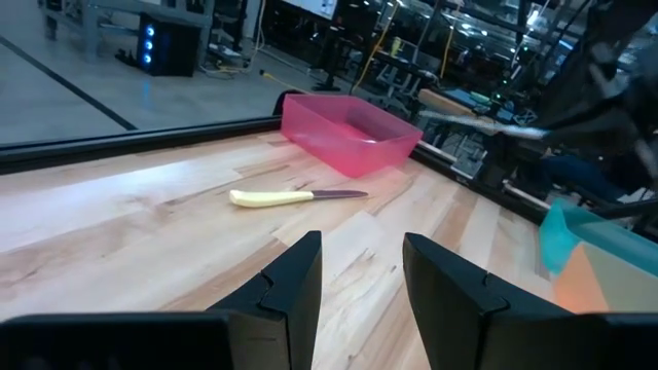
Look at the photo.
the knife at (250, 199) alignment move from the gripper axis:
10 cm to the left / 8 cm down
